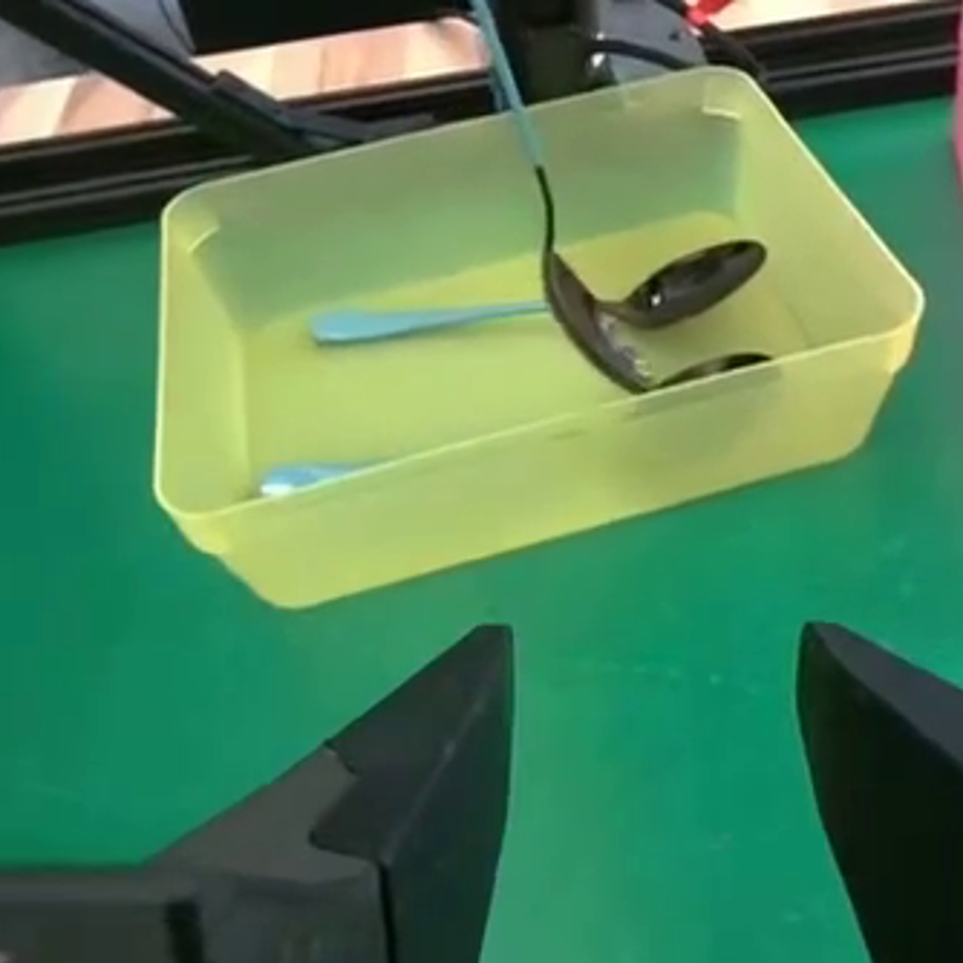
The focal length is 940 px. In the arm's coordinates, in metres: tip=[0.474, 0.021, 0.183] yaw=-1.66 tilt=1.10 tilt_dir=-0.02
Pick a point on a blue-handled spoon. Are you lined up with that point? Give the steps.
Blue-handled spoon: at (543, 203)
Going straight down, the gripper lands: below the image
Gap right in the image: about -0.048 m
Gap up in the image: about 0.321 m
Image right, in the arm's axes = (cos(yaw), sin(yaw)) = (cos(-1.66), sin(-1.66)) = (-0.089, -0.996)
Image up, in the arm's axes = (-sin(yaw), cos(yaw)) = (0.996, -0.089)
Move = gap right * image right + gap up * image up = -0.048 * (-0.089, -0.996) + 0.321 * (0.996, -0.089) = (0.324, 0.019) m
New position = tip + move = (0.474, 0.021) + (0.324, 0.019) = (0.798, 0.040) m
Length of the move = sqrt(0.324^2 + 0.019^2) = 0.325 m
Lined up (within 0.02 m)? 0.325 >= 0.02, so no
